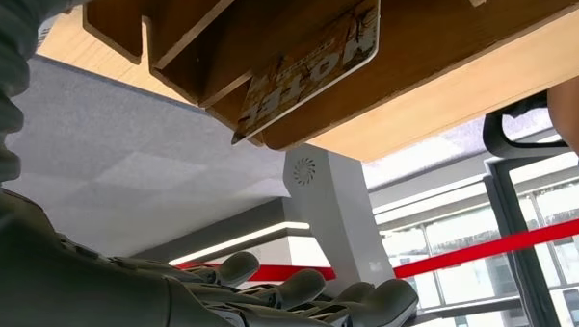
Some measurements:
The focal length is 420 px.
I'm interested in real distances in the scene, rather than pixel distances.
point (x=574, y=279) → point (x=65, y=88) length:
4.18 m
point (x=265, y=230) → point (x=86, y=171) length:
1.69 m
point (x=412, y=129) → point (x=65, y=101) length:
1.71 m
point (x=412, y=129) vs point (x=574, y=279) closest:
point (x=412, y=129)
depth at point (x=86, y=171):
2.56 m
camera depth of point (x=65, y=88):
1.74 m
